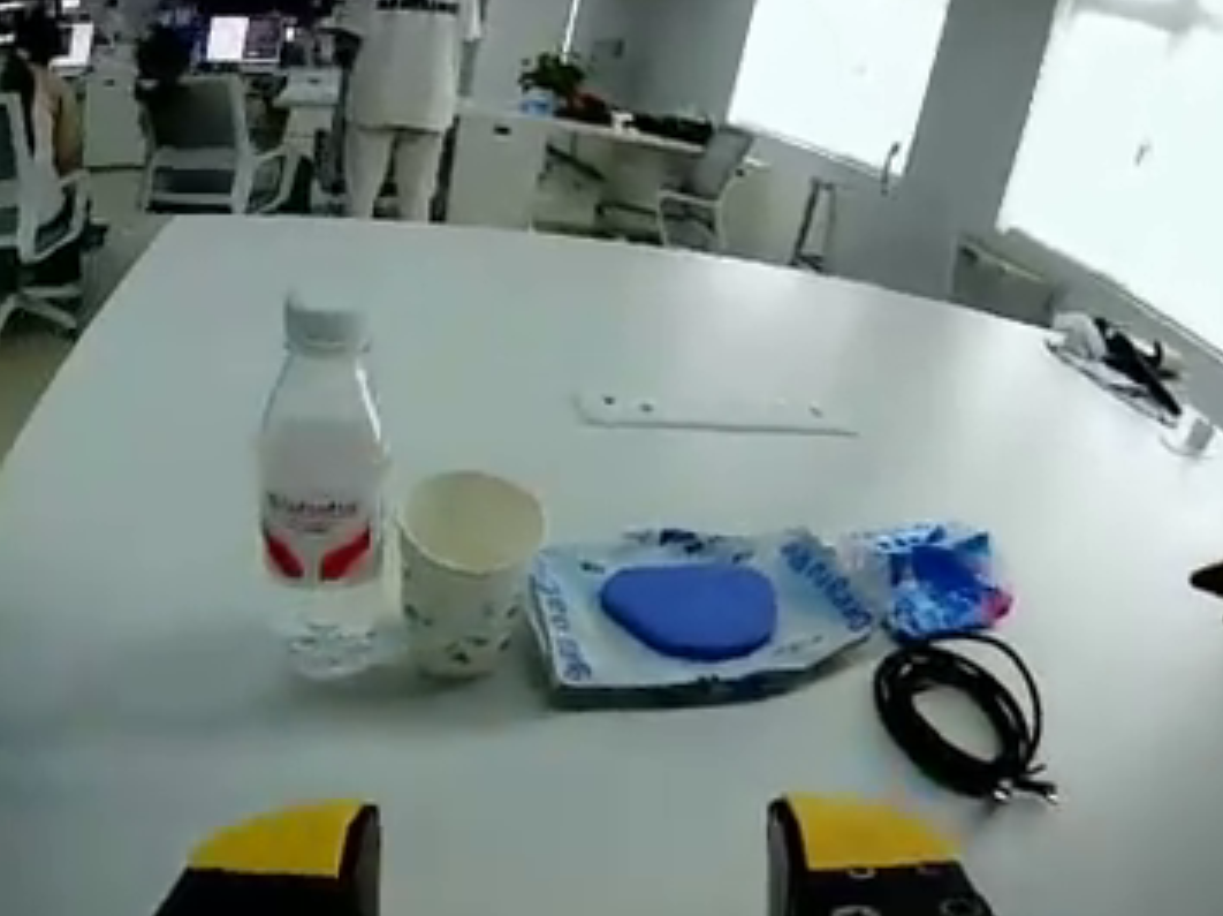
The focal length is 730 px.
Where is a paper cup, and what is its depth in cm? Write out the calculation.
Pixel: (471, 527)
Edges: (471, 471), (471, 675)
Span in pixels = 675 - 471 = 204 px
True span ≈ 9.7 cm
Distance = focal length × true span / span in pixels = 730 × 9.7 / 204 = 34.7 cm
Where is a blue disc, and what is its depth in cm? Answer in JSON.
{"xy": [696, 613], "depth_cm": 39.7}
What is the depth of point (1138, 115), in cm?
184.3
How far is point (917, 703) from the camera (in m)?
0.382
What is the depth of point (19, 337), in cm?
206.2
